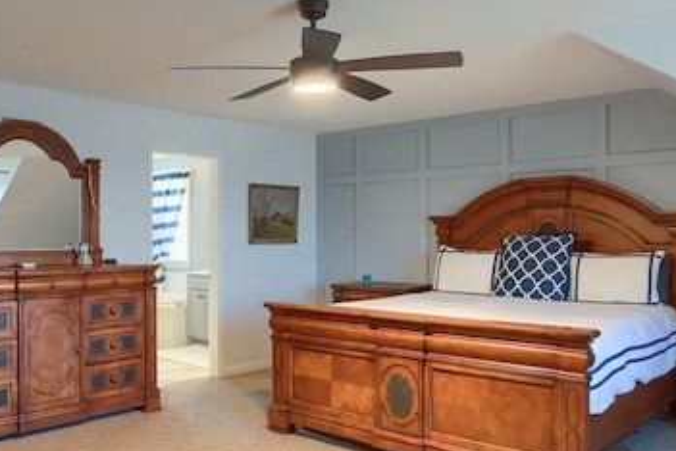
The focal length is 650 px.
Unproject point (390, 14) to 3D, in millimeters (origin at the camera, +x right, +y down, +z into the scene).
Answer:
(241, -1008, 3213)

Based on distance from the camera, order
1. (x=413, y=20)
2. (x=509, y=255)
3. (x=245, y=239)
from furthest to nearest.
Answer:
(x=245, y=239) > (x=509, y=255) > (x=413, y=20)

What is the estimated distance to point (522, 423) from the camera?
317 cm

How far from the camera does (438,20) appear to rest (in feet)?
10.9

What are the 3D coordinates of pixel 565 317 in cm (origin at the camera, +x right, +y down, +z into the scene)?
(127, 52, 376)

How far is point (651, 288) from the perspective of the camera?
4533 millimetres

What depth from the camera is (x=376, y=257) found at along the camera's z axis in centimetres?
642

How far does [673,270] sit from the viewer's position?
4746mm

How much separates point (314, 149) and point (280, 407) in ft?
11.0

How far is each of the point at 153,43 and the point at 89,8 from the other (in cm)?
55

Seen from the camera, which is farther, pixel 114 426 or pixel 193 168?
pixel 193 168

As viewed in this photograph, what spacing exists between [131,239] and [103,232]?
0.85ft

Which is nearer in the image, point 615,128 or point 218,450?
point 218,450

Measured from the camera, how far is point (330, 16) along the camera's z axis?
3217 millimetres

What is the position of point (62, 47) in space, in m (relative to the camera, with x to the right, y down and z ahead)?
(-1.56, -1.00, 3.64)

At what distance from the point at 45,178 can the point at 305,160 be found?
9.14 feet

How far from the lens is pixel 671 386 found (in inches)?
174

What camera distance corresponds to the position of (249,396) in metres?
5.15

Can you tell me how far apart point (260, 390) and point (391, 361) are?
2055mm

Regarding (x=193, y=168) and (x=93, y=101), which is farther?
(x=193, y=168)

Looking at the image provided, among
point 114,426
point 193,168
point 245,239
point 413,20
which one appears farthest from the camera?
point 193,168

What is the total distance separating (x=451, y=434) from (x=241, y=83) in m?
2.65

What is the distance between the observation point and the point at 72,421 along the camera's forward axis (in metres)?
4.26
